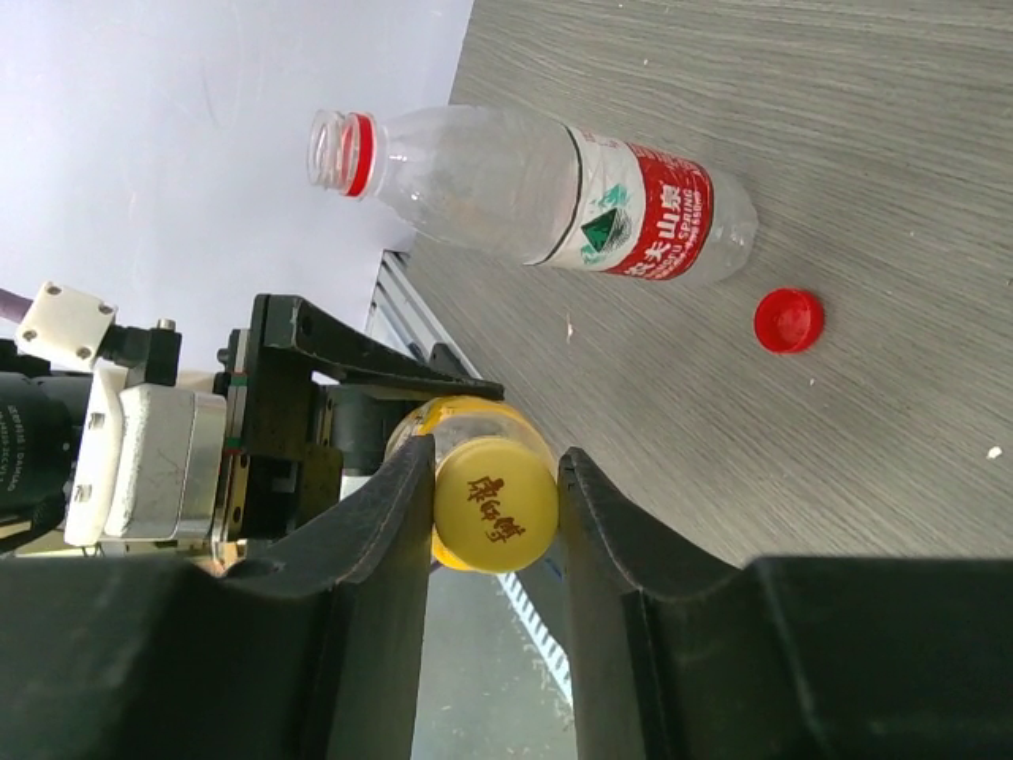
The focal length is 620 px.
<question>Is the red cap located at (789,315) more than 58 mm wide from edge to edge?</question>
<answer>No.</answer>
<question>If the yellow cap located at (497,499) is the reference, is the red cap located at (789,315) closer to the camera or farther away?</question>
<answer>Farther.</answer>
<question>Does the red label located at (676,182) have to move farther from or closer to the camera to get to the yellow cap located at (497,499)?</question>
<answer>Closer.</answer>
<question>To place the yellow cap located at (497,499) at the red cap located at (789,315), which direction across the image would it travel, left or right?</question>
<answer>Right.</answer>
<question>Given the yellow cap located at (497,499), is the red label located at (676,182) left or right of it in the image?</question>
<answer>Right.</answer>
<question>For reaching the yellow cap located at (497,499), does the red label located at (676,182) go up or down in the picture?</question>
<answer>Down.</answer>
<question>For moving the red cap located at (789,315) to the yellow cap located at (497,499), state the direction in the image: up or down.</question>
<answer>Down.</answer>
